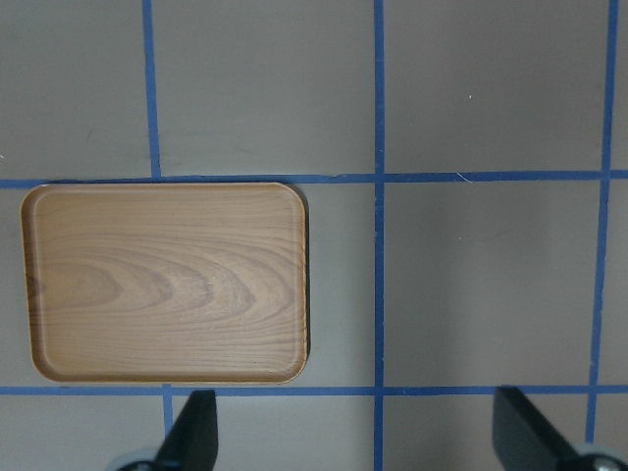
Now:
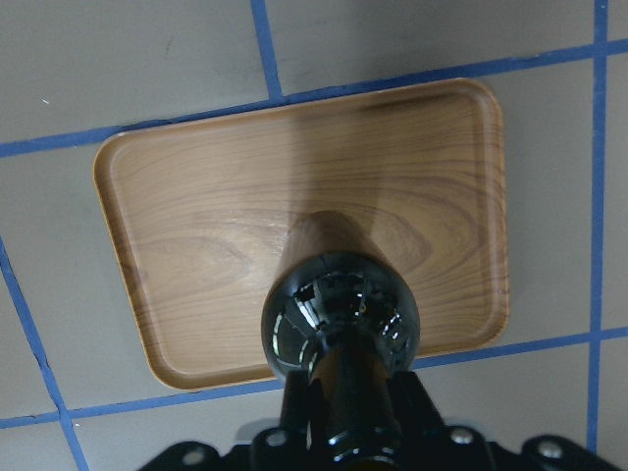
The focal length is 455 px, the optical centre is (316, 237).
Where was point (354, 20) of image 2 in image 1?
[214, 135]
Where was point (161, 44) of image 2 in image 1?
[85, 132]
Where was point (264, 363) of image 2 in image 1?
[119, 371]
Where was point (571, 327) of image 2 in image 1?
[359, 380]
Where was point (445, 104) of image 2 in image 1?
[271, 198]
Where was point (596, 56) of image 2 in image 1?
[376, 182]
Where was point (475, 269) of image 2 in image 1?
[286, 321]
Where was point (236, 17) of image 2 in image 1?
[137, 122]
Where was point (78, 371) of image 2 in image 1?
out of view
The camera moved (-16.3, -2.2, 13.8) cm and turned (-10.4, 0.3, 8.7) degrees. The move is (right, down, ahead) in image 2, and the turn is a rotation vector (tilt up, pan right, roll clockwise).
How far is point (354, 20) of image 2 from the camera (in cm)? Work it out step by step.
In image 1: (214, 135)
Lens distortion: small
Without the rotation = (214, 135) rotated by (10.4, -0.3, -8.7) degrees = (184, 62)
Shift in x = 184 − 354 = -170 px
Pixels from centre = 184 − 316 = -132 px
Depth = (focal length × move right − pixels from centre × move ahead) ÷ shift = (455 × (-16.3) − (-132) × 13.8) ÷ (-170) = (-7416.5 − (-1821.6)) ÷ (-170) = -5594.9 ÷ (-170) = 32.9 cm
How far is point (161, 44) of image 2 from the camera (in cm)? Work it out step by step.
In image 1: (85, 132)
Lens distortion: small
Without the rotation = (85, 132) rotated by (10.4, -0.3, -8.7) degrees = (49, 80)
Shift in x = 49 − 161 = -112 px
Pixels from centre = 49 − 316 = -267 px
Depth = (focal length × move right − pixels from centre × move ahead) ÷ shift = (455 × (-16.3) − (-267) × 13.8) ÷ (-112) = (-7416.5 − (-3684.6)) ÷ (-112) = -3731.9 ÷ (-112) = 33.3 cm
